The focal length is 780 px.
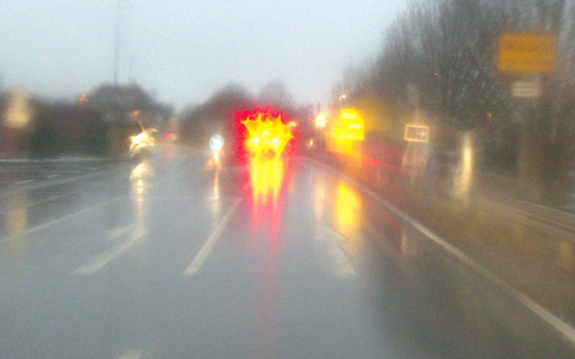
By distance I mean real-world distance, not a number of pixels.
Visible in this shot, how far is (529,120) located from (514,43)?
866 centimetres

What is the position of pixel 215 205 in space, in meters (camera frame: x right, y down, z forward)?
(-3.07, 1.07, 33.48)

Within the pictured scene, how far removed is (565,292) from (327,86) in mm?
38933

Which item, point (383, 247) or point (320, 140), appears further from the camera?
point (320, 140)

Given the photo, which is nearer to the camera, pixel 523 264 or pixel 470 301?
pixel 523 264

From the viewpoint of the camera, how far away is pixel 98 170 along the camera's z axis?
4125 cm

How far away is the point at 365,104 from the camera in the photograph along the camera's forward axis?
4626 cm

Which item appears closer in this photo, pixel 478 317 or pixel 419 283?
pixel 478 317

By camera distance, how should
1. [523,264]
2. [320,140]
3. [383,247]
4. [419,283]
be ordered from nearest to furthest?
[523,264] < [419,283] < [383,247] < [320,140]

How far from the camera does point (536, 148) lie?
20244 mm

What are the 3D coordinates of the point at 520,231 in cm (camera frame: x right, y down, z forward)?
(347, 74, 1150)

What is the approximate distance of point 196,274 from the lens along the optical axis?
8777 mm

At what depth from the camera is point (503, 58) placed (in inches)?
468

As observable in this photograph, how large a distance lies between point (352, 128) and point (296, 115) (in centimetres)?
1815

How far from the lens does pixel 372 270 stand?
46.3 meters

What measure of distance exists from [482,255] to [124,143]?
38.7 meters

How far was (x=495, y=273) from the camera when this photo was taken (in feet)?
29.0

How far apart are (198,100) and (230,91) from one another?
1.43 metres

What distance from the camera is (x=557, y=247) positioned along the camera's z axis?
10874 millimetres

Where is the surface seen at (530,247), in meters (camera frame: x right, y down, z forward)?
(3.49, 0.94, 11.11)

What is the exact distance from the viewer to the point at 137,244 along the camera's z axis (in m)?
11.0

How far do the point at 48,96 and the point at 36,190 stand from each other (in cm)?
430

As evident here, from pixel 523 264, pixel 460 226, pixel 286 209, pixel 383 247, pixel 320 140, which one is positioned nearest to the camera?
pixel 523 264
